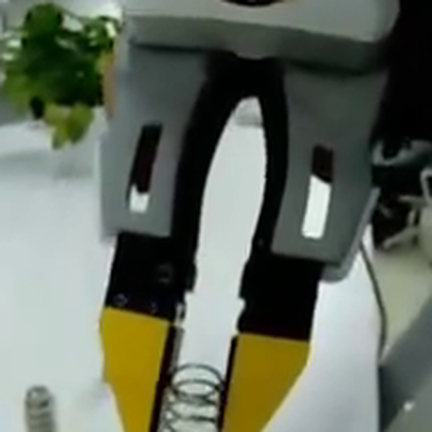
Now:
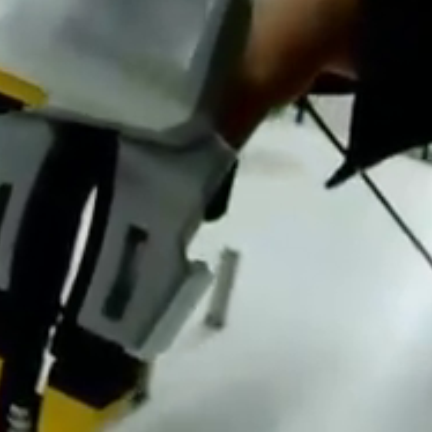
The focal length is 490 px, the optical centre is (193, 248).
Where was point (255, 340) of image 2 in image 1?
hidden
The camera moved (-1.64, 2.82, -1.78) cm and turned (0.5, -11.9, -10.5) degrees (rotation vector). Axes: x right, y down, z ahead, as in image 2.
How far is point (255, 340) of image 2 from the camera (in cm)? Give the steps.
Match in image 1: hidden, so can't triangulate
Estimated depth ≈ 34.1 cm
